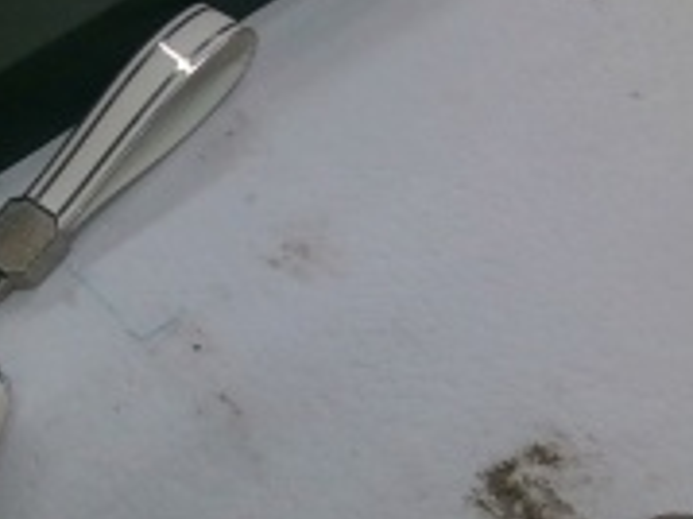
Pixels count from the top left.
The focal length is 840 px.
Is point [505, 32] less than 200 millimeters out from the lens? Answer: no
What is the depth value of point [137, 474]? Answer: 167 millimeters
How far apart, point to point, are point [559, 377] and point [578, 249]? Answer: 35 millimeters
